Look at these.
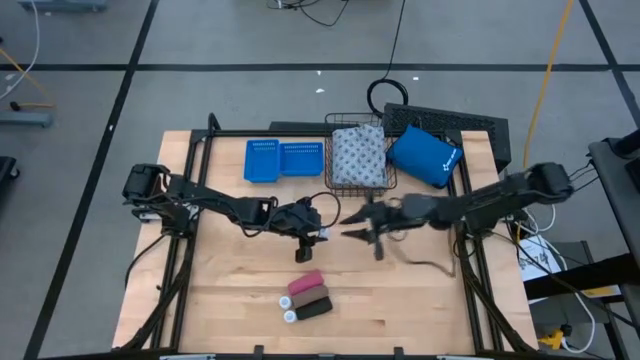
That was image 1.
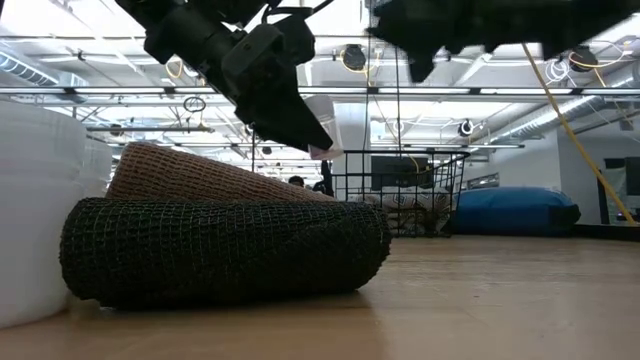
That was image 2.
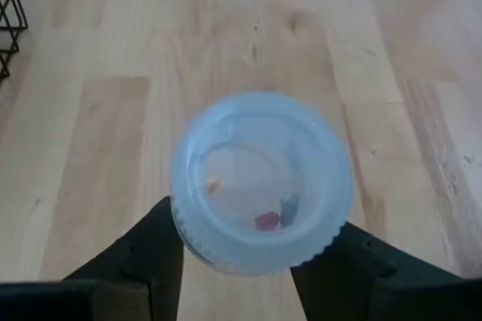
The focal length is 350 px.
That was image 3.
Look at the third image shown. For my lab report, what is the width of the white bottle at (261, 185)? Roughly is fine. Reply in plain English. The width of the white bottle at (261, 185) is 0.04 meters.
